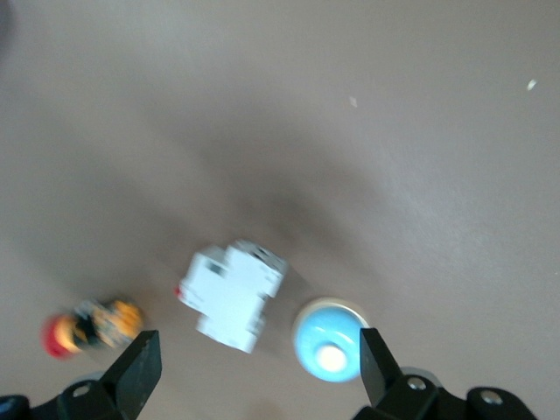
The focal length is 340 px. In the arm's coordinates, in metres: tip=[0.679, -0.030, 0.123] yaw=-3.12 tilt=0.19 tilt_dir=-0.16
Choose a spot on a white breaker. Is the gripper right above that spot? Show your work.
White breaker: at (228, 284)
Spot straight below the gripper: (295, 268)
Error right in the image ≈ -0.048 m
Error up in the image ≈ -0.006 m
Image right, in the arm's axes = (cos(yaw), sin(yaw)) = (cos(-3.12), sin(-3.12)) = (-1.000, -0.022)
Image up, in the arm's axes = (-sin(yaw), cos(yaw)) = (0.022, -1.000)
Move = error right × image right + error up × image up = -0.048 × (-1.000, -0.022) + (-0.006) × (0.022, -1.000) = (0.048, 0.007) m
New position = tip + move = (0.679, -0.030) + (0.048, 0.007) = (0.727, -0.023) m
Length of the move = √(0.048² + 0.007²) = 0.049 m
Lined up (within 0.02 m)? 0.049 ≥ 0.02, so no
